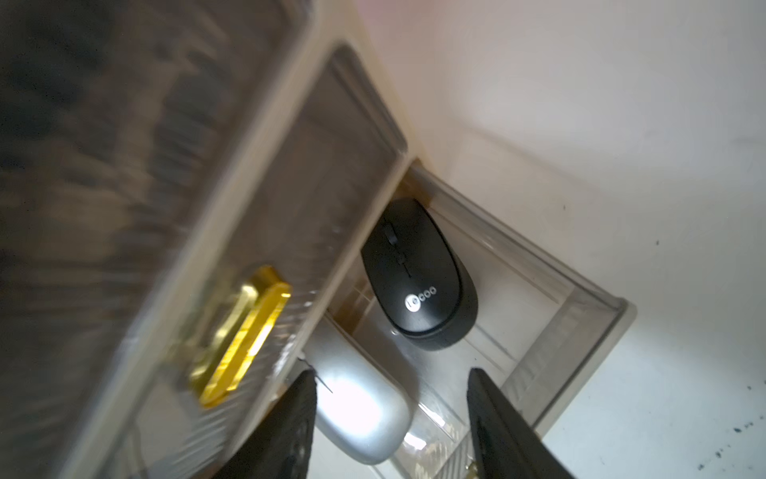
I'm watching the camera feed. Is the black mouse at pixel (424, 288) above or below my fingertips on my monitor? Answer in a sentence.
In the photo, the black mouse at pixel (424, 288) is above the fingertips.

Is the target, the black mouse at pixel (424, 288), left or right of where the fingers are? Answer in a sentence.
For alignment with the black mouse at pixel (424, 288), the direction of travel is right.

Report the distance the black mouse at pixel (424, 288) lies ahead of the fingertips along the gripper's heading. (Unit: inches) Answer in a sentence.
In the pointing direction, the distance still to close between the jaws and the black mouse at pixel (424, 288) is 2.6 in.

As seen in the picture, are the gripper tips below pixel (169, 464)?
No.

